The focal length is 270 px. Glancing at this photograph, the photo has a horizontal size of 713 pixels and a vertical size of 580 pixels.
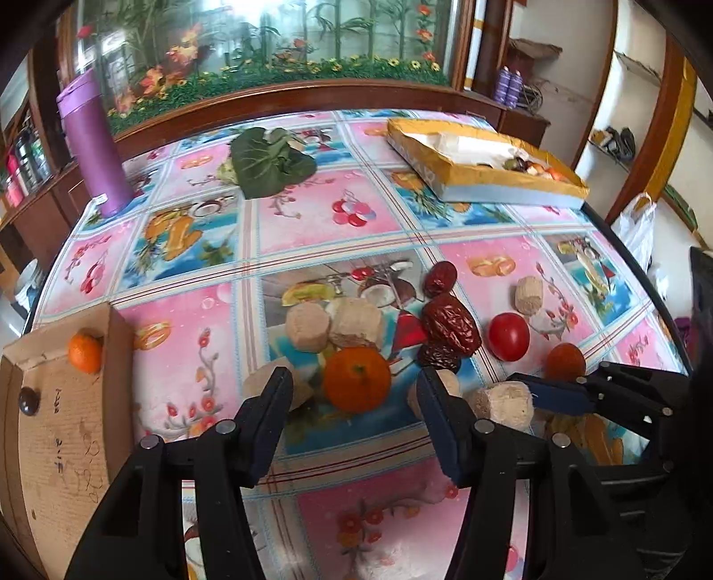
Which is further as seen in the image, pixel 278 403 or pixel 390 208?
pixel 390 208

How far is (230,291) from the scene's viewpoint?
0.186m

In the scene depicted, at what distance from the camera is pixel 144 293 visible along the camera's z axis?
0.595 feet

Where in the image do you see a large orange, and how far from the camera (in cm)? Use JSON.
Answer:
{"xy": [357, 379], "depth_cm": 12.5}

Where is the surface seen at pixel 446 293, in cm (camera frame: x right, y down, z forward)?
(6.2, -0.5, 17.9)

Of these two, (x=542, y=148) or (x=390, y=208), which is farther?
(x=542, y=148)

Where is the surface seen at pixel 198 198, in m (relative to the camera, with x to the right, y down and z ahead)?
(-0.181, -0.117, 0.264)

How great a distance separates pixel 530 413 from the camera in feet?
0.365

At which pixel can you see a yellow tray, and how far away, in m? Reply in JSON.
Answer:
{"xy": [446, 179], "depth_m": 0.242}

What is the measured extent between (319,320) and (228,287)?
3.20 inches

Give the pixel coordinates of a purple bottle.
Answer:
(94, 147)

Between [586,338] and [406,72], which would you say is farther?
[406,72]

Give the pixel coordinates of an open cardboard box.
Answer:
(58, 446)

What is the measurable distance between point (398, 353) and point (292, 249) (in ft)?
0.384

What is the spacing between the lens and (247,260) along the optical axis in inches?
8.04

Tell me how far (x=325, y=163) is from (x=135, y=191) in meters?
0.296

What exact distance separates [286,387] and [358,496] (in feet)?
0.234

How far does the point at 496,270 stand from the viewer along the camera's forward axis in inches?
8.36

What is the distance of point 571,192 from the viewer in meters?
0.276

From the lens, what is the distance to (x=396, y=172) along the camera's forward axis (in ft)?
0.993

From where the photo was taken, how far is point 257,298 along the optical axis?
7.22 inches

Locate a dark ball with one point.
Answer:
(28, 400)
